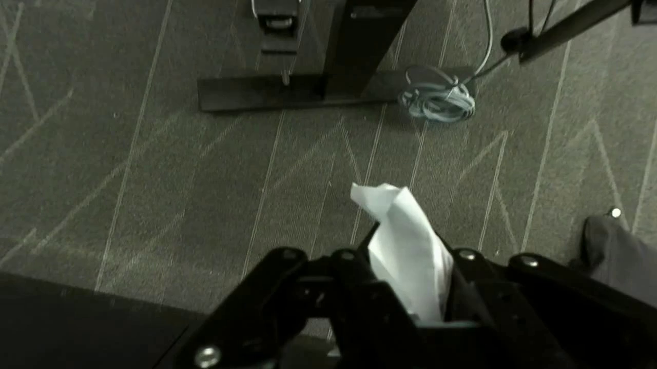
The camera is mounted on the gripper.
camera range to the held paper at column 402, row 241 (centimetres) = 12
pixel column 106, row 131 depth value (centimetres) = 85
pixel column 81, row 212 depth (centimetres) = 84
nearer the camera, pixel column 326, row 218 or pixel column 277, row 18 = pixel column 277, row 18
camera-to-pixel column 224, row 290 distance (centimetres) = 86
camera range to pixel column 52, row 135 (centimetres) = 84
straight-line distance pixel column 326, row 218 to the held paper at column 402, row 241 (centimetres) = 76
